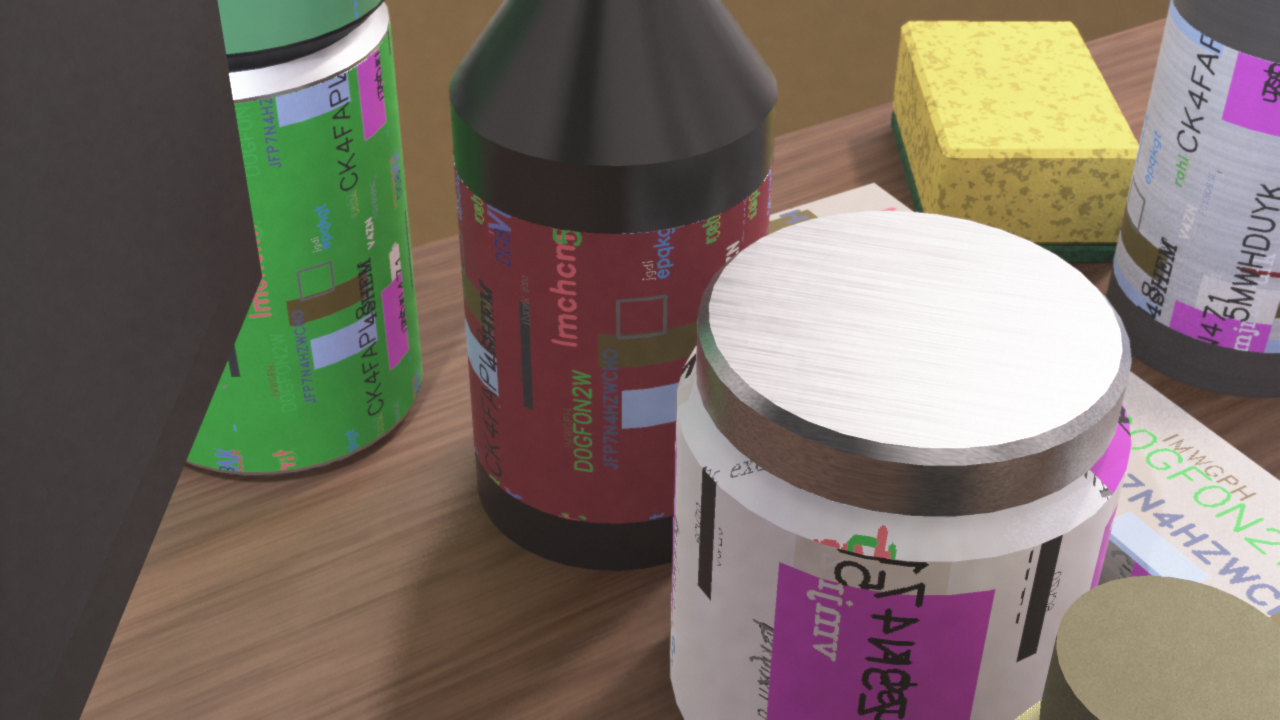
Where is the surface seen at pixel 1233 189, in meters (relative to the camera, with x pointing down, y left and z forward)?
(-0.042, -0.147, 0.394)

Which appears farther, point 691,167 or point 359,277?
point 359,277

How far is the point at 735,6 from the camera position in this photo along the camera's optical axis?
9.367 feet

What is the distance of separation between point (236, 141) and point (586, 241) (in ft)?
0.301

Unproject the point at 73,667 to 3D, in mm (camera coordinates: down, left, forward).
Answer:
(35, 65, 181)

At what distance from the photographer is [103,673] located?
0.344 m

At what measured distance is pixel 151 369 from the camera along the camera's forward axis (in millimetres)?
203

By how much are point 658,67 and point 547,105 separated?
0.074 feet

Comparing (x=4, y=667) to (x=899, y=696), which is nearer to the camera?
(x=4, y=667)

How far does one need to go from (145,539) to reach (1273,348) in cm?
31.2

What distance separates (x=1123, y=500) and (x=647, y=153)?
0.412ft

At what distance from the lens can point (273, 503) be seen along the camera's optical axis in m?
0.388

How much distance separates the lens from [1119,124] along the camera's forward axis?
46.7 centimetres

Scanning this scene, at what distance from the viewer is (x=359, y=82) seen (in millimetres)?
348

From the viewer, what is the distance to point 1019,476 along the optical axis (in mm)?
260

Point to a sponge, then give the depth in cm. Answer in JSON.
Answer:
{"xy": [1013, 133], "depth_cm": 46.2}

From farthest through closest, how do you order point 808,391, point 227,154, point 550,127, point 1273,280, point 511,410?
point 1273,280
point 511,410
point 550,127
point 808,391
point 227,154

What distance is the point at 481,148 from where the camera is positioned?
31.7 centimetres
